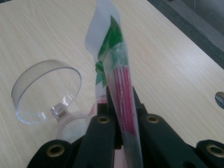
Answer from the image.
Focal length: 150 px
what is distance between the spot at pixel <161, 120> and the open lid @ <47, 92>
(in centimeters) 17.0 cm
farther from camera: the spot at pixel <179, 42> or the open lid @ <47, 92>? the spot at pixel <179, 42>
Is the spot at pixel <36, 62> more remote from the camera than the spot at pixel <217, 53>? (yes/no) no
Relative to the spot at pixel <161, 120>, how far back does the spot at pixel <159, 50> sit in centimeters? 33.4 cm
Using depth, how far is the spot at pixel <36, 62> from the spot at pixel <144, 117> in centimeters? 31.9 cm
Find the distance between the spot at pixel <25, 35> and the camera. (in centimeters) 35.1 cm
